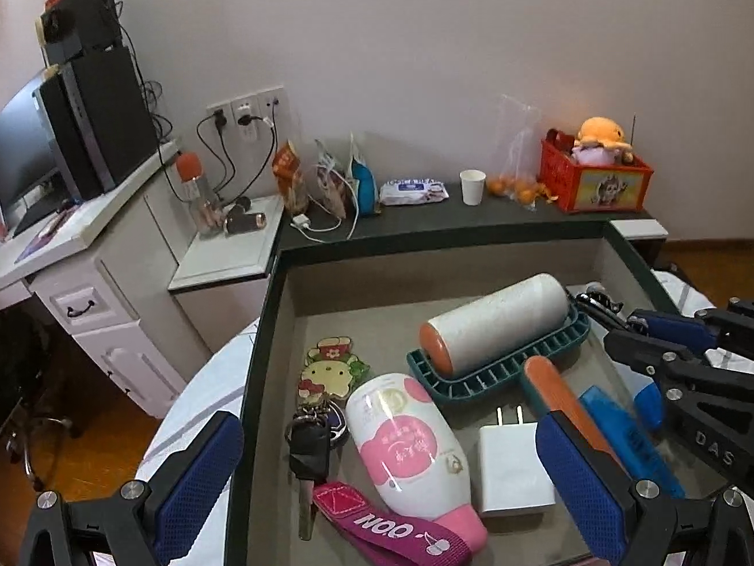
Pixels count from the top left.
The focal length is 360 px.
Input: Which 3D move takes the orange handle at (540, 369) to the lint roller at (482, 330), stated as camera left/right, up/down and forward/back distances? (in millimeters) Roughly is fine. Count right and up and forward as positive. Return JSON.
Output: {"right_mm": -34, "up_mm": 23, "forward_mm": 11}
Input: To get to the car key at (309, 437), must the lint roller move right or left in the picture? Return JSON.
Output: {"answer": "left"}
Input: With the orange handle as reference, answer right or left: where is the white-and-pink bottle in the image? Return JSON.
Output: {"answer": "left"}
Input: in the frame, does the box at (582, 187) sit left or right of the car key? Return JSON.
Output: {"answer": "right"}
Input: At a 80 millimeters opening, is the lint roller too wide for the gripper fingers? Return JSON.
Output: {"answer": false}
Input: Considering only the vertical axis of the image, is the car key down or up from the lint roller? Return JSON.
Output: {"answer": "down"}
